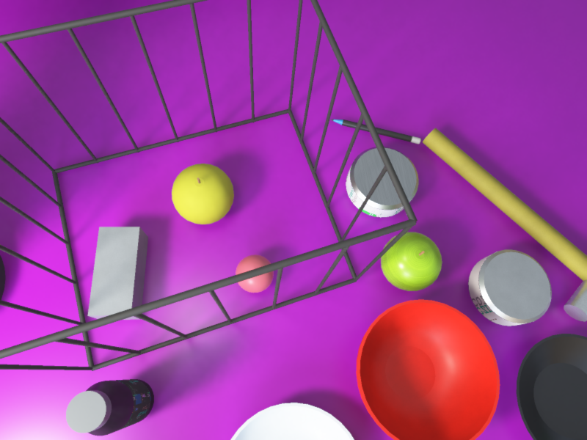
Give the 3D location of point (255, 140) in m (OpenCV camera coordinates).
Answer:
(-0.050, -0.105, 0.570)

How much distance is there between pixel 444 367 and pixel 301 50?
18.09 inches

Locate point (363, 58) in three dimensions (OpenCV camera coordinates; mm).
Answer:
(101, -233, 626)

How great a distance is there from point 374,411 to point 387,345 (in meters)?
0.08

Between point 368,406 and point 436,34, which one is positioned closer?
point 368,406

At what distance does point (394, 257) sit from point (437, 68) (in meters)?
0.32

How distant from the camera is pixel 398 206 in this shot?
51.7 centimetres

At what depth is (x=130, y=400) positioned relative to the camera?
0.38 meters

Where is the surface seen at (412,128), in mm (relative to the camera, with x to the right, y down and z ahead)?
(163, -125, 592)

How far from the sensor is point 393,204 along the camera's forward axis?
0.52 m

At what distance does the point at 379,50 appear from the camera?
0.63 metres

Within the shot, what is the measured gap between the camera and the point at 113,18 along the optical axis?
1.174ft

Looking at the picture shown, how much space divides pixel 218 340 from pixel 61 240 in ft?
0.69

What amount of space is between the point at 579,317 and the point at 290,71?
47.9 cm

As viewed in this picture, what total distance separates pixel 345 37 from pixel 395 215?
28.3 cm

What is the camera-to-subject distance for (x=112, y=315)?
27.8cm

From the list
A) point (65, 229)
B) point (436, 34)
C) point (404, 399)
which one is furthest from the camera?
point (436, 34)

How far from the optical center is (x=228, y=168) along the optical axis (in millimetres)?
554

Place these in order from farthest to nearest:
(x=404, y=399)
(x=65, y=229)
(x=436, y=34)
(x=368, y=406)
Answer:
(x=436, y=34)
(x=65, y=229)
(x=404, y=399)
(x=368, y=406)

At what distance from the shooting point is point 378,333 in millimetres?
476

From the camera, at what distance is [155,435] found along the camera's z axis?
0.45 m

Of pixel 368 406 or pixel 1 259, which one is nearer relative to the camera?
pixel 368 406
